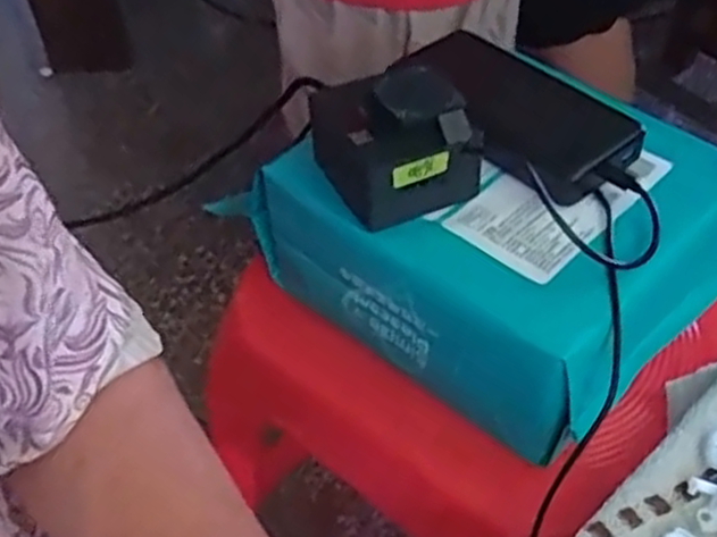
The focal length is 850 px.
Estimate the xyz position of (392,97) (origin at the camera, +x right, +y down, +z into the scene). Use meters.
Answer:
(0.019, -0.089, 0.448)

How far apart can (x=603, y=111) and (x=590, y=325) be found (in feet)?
0.501

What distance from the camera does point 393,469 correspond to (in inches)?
19.32

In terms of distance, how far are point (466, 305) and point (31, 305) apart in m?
0.208

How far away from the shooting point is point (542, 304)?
421 mm

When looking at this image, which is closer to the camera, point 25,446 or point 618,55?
point 25,446

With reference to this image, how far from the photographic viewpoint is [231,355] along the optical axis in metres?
0.577

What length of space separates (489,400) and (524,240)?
0.090 metres

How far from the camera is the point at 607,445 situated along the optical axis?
0.479 m

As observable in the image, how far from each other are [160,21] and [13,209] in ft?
4.587

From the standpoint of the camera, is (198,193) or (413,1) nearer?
(413,1)

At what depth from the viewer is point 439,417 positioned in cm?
49.5

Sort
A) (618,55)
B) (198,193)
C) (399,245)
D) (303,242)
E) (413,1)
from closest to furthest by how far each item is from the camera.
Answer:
(399,245)
(303,242)
(413,1)
(618,55)
(198,193)

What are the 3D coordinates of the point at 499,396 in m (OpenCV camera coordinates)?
(0.076, 0.069, 0.448)

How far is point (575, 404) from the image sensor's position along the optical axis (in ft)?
1.343

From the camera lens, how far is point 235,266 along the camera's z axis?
1243 mm

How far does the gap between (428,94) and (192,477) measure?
0.230 metres

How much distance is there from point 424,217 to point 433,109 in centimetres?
5.9

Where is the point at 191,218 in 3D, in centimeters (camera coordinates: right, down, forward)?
(-23.9, -7.1, 128.7)

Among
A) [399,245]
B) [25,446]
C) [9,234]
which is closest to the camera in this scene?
[9,234]

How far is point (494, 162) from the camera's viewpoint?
1.649ft

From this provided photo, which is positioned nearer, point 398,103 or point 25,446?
point 25,446

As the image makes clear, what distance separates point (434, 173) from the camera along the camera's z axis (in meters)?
0.451
